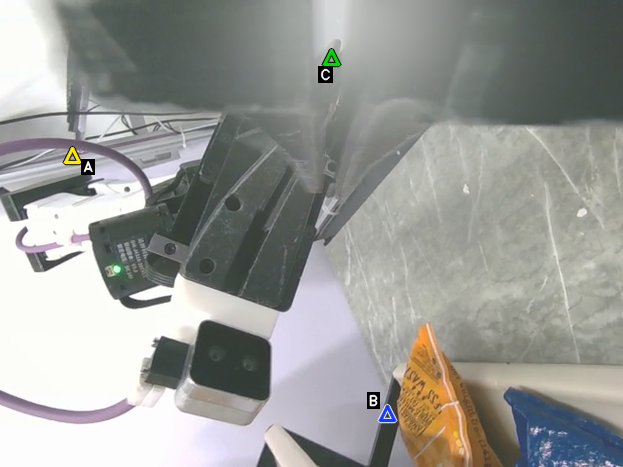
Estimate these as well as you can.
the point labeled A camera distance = 689mm.
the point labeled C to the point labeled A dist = 710mm.
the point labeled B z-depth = 544mm.
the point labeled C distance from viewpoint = 141mm.
